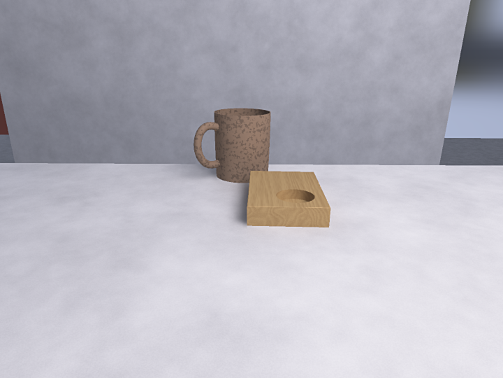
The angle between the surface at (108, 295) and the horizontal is 0 degrees.
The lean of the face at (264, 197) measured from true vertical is 90 degrees.
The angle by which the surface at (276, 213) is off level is 90 degrees.
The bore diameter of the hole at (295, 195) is 40 mm.
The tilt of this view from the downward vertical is 71 degrees.
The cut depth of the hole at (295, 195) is 11 mm.
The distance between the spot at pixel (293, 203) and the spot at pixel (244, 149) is 134 mm.
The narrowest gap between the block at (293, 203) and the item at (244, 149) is 13 mm.
